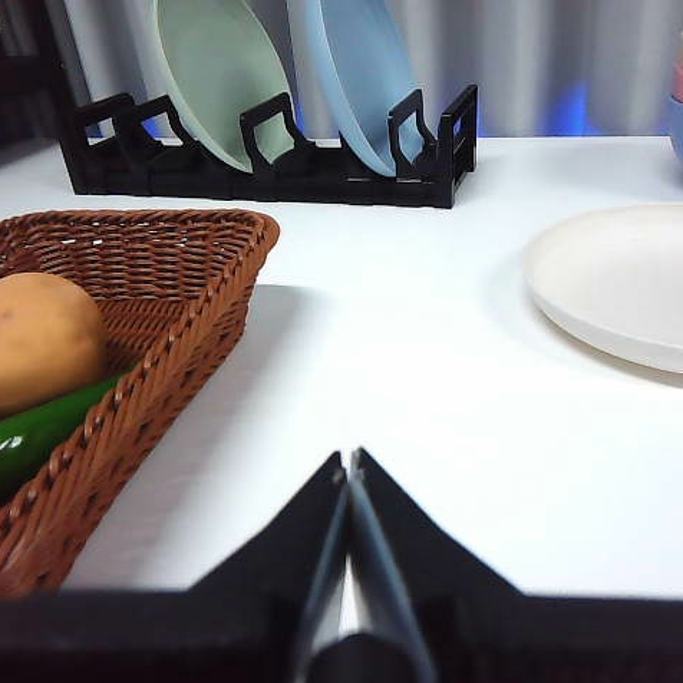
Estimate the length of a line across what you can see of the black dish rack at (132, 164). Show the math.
True size ≈ 41.5 cm
Edges: (64, 156), (475, 145)
Apparent size = √((475 − 64)² + (156 − 145)²) = 411 px
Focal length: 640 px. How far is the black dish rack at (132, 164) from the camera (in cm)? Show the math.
Depth = focal length × true size ÷ apparent size = 640 × 41.5 ÷ 411 = 64.6 cm
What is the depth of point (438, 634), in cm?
6.5
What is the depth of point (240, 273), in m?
0.34
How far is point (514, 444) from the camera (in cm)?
29.5
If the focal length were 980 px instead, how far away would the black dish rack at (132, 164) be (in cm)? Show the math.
Depth = focal length × true size ÷ apparent size = 980 × 41.5 ÷ 411 = 99.0 cm
